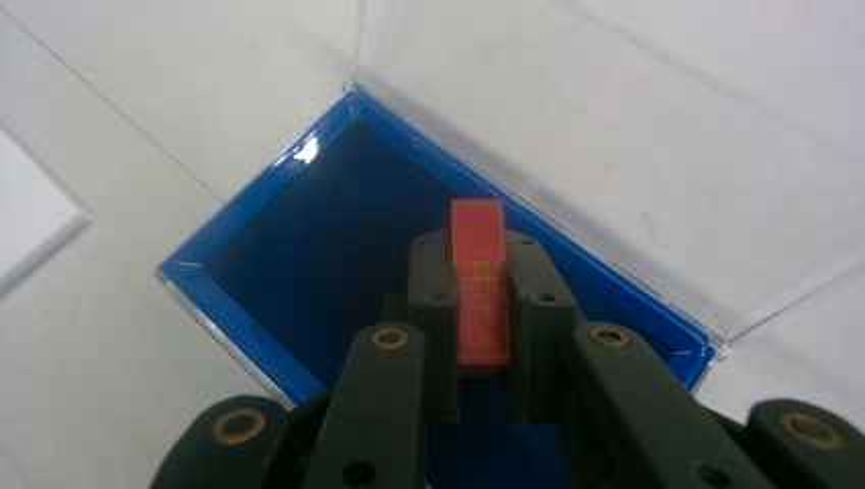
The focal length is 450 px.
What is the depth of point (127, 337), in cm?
13.5
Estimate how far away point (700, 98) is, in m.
0.164
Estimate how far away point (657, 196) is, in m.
0.150
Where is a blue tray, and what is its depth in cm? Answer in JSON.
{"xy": [284, 274], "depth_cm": 12.6}
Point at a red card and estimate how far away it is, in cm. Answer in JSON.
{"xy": [476, 214], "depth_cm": 9.5}
